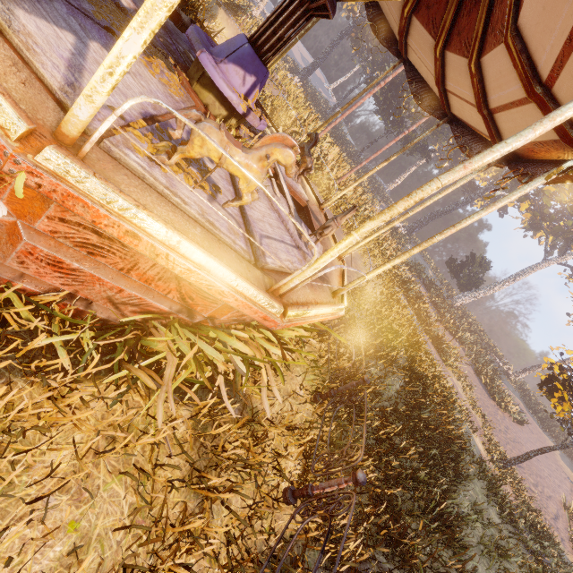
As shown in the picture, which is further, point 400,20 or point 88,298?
point 400,20

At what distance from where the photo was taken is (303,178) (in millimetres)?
7965

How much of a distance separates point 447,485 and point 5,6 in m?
9.52

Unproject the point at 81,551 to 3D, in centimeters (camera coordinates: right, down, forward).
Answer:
(-155, 200, 216)

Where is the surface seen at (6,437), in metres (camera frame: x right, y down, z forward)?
(-2.11, 1.14, 2.16)

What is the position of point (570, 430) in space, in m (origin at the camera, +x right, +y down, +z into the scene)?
(10.84, 5.48, 10.93)

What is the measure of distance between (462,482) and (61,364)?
28.8ft

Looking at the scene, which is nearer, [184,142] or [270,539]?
[184,142]

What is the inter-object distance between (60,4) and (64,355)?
3.04 meters

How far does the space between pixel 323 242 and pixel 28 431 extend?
544 centimetres

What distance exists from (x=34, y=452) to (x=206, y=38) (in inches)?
214

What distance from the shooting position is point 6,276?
244 cm

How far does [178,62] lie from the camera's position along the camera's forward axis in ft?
14.6

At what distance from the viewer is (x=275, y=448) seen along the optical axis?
4434 mm

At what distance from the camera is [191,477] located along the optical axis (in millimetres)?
3084

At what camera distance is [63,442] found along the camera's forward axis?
7.91 feet

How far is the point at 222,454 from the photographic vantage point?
336cm

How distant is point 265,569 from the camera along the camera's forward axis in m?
2.94

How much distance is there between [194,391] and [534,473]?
19.8 meters

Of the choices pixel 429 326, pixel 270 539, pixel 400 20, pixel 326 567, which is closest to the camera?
pixel 270 539

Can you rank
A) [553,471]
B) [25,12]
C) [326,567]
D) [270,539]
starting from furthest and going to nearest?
1. [553,471]
2. [326,567]
3. [270,539]
4. [25,12]

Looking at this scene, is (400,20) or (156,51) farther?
(400,20)

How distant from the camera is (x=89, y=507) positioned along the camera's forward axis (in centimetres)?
233
